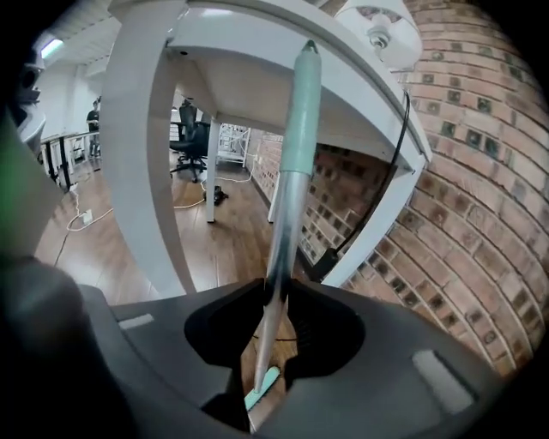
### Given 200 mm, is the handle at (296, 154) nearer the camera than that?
Yes.

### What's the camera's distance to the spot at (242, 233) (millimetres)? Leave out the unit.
907

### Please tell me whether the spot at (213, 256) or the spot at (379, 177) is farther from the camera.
spot at (213, 256)

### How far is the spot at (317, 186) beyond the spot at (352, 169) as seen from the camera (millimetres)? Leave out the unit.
200

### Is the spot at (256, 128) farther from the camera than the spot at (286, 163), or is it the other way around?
spot at (256, 128)

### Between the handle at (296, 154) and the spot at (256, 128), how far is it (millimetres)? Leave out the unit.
799

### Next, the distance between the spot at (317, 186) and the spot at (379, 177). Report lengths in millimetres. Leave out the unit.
328

